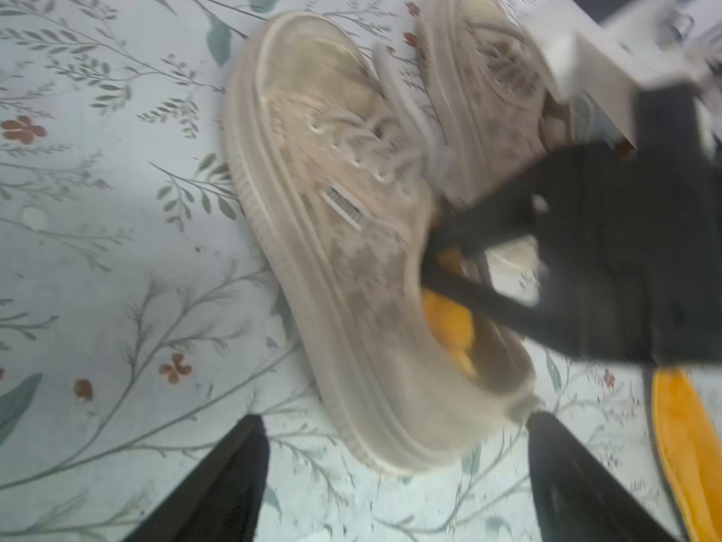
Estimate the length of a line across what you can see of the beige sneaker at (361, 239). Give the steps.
Physical size: about 8.3 cm
Opposite edges: (277, 277), (433, 207)
Size in the image = sqrt((433 - 277)^2 + (277 - 207)^2) = 171 px
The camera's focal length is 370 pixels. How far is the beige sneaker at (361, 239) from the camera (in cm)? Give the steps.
Distance from the camera = focal length * physical size / size in the image = 370 * 8.3 / 171 = 18.0 cm
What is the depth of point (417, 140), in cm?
17.6
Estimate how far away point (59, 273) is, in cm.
15.8
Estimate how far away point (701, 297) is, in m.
0.095
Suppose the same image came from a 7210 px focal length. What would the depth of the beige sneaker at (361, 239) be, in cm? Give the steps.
Distance from the camera = focal length * physical size / size in the image = 7210 * 8.3 / 171 = 350.0 cm
